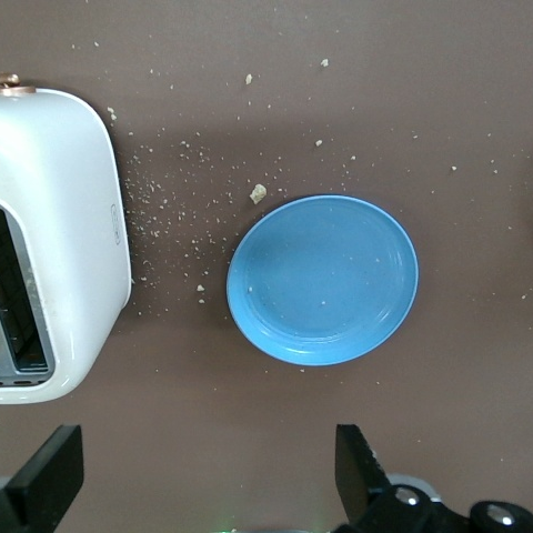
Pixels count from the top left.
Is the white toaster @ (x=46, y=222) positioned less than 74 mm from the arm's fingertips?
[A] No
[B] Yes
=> A
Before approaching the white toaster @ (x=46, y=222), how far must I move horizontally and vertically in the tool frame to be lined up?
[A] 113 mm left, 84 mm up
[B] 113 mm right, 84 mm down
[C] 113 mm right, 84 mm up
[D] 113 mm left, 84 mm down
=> A
